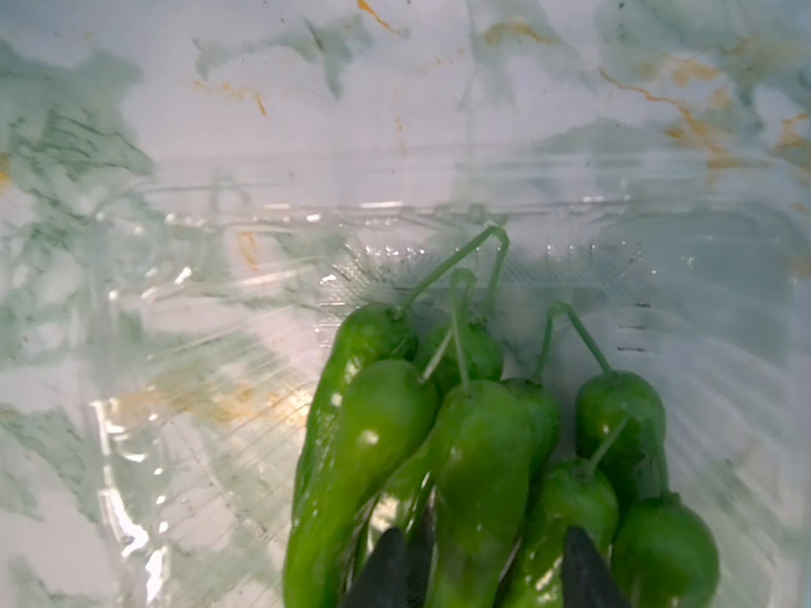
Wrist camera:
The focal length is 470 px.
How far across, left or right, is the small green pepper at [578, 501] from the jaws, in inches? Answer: Measured left/right from the fingertips, the small green pepper at [578, 501] sits 1.0 inches to the right.
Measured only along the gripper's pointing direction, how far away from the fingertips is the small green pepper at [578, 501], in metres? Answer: Depth-wise, along the approach, the small green pepper at [578, 501] lies in front of the fingers by 0.015 metres.
